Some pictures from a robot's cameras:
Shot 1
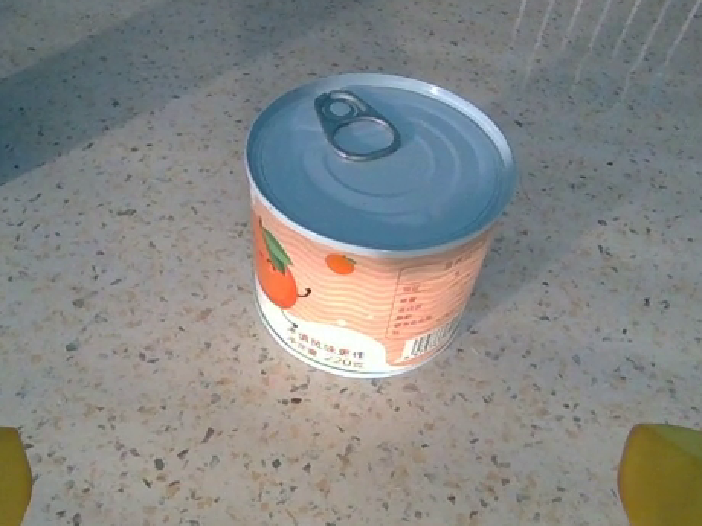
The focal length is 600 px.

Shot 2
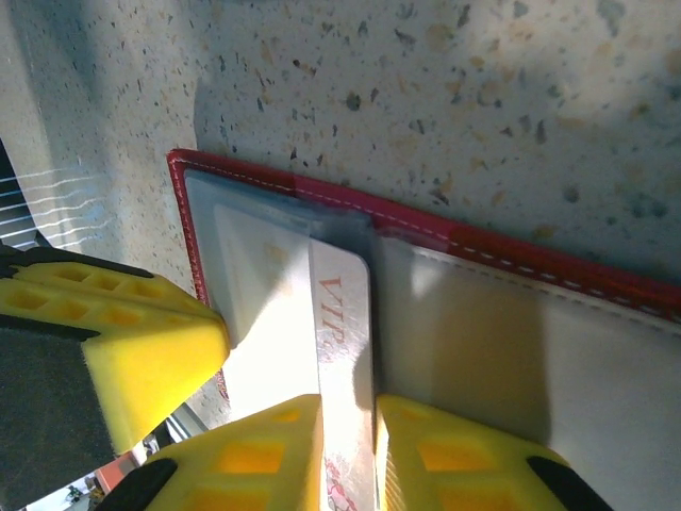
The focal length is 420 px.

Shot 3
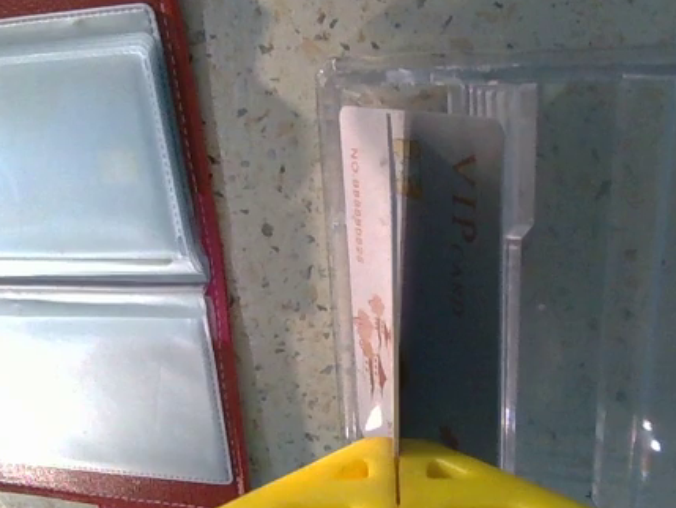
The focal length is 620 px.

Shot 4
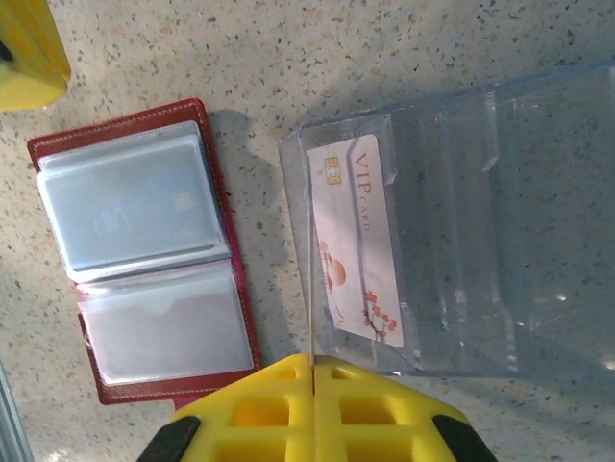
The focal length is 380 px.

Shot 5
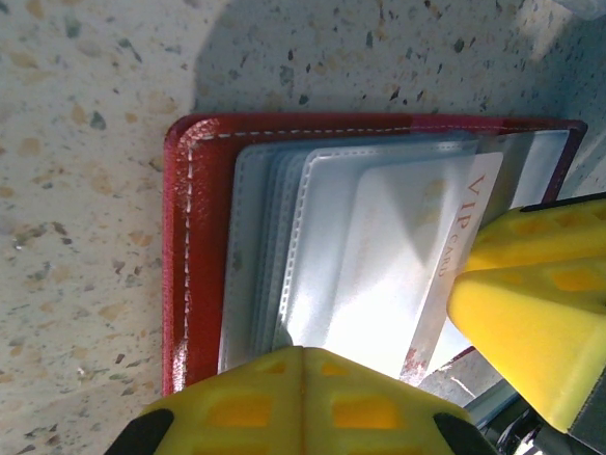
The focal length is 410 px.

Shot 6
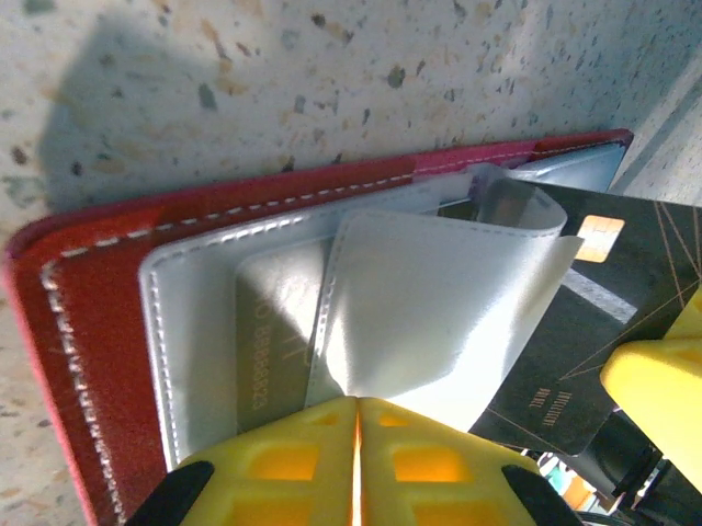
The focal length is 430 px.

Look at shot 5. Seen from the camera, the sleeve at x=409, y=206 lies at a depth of 9.1 centimetres.
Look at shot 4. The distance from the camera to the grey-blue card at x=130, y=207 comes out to 19.3 centimetres.
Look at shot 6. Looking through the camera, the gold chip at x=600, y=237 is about 9.4 centimetres away.
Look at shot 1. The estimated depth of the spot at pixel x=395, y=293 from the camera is 15.6 centimetres.
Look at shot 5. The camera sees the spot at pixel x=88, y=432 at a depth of 8.1 centimetres.
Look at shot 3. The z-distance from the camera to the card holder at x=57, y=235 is 17.2 centimetres.
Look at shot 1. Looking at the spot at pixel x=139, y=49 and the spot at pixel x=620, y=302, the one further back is the spot at pixel x=139, y=49.
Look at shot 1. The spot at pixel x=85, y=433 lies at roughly 17.0 centimetres from the camera.
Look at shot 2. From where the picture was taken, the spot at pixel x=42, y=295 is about 11.4 centimetres away.
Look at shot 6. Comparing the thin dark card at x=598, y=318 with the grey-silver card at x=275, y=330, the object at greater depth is the thin dark card.
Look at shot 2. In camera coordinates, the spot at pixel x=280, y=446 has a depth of 6.9 centimetres.
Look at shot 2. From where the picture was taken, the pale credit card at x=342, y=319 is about 8.7 centimetres away.
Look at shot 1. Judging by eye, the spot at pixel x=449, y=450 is 17.7 centimetres from the camera.
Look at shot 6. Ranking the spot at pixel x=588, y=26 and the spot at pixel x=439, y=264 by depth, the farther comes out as the spot at pixel x=588, y=26.
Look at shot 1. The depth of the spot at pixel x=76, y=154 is 24.5 centimetres.
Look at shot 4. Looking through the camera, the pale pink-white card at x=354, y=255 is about 16.1 centimetres away.
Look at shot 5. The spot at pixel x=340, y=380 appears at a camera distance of 7.3 centimetres.
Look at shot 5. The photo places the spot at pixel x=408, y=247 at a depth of 9.9 centimetres.
